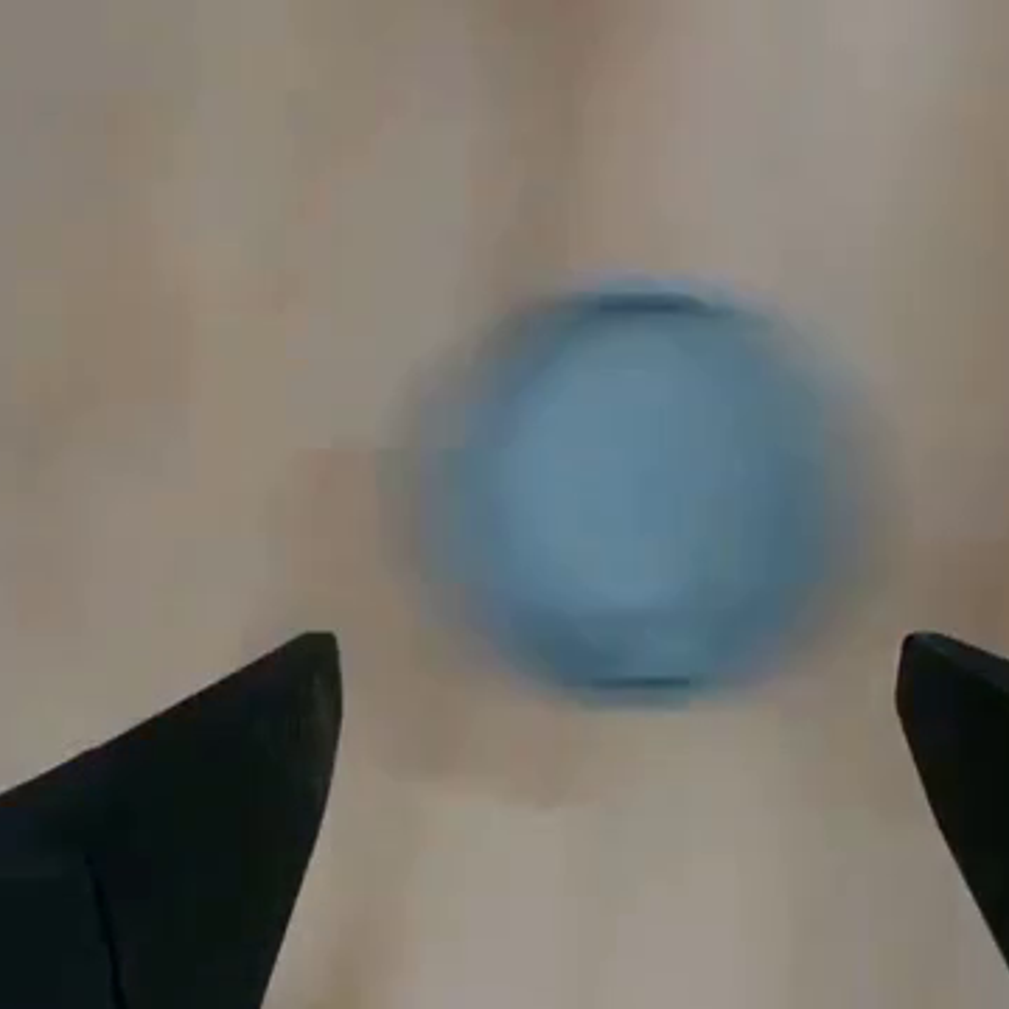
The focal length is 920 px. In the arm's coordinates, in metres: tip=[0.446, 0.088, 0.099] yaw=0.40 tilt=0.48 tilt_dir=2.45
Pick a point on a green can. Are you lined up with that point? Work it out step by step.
Green can: pixel (634, 483)
Where the gripper would land: (701, 616)
Offset right in the picture ≈ -0.015 m
Offset up in the picture ≈ 0.030 m
Picture right, in the arm's axes = (cos(yaw), sin(yaw)) = (cos(0.40), sin(0.40)) = (0.921, 0.389)
Picture up, in the arm's axes = (-sin(yaw), cos(yaw)) = (-0.389, 0.921)
Move = offset right * picture right + offset up * picture up = -0.015 * (0.921, 0.389) + 0.030 * (-0.389, 0.921) = (-0.025, 0.022) m
Target = tip + move = (0.446, 0.088) + (-0.025, 0.022) = (0.421, 0.110) m
Length of the move = sqrt((-0.025)^2 + 0.022^2) = 0.033 m
Lined up (within 0.02 m)? 0.033 >= 0.02, so no
